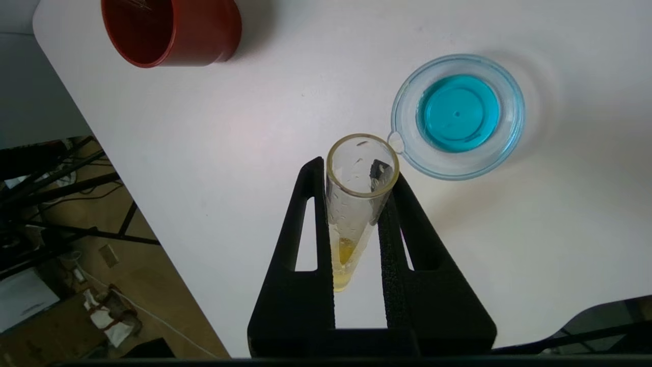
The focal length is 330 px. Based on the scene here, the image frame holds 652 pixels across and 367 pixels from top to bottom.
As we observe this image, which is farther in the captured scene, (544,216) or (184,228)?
(184,228)

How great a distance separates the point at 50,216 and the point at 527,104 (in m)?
2.636

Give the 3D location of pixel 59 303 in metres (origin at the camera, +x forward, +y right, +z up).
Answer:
(2.019, -1.635, -0.756)

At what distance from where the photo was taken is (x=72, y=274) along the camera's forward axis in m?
2.184

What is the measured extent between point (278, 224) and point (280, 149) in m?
0.087

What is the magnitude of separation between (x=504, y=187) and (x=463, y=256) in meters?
0.073

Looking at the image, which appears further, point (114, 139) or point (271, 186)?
point (114, 139)

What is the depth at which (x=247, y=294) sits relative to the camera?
0.426 m

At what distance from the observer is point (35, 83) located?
0.582 meters

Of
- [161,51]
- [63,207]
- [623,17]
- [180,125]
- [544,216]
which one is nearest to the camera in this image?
[623,17]

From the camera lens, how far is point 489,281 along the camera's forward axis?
0.295 metres

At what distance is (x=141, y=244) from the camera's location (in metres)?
1.792

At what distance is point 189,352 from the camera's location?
188.3cm

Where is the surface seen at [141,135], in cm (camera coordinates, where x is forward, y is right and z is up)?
(42.4, -23.5, 5.9)

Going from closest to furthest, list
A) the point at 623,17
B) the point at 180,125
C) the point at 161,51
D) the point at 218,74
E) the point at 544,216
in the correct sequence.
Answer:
the point at 623,17 < the point at 544,216 < the point at 161,51 < the point at 218,74 < the point at 180,125

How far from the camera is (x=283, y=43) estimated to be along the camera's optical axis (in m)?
0.313

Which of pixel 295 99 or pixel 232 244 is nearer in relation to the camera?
pixel 295 99

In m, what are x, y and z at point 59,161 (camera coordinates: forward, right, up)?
(1.449, -1.172, 0.088)

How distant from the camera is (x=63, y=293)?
2170mm

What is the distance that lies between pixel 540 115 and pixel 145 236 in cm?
189.3

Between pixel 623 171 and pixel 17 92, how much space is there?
0.844 m

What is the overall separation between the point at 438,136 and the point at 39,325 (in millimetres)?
2420

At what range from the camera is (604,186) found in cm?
24.1
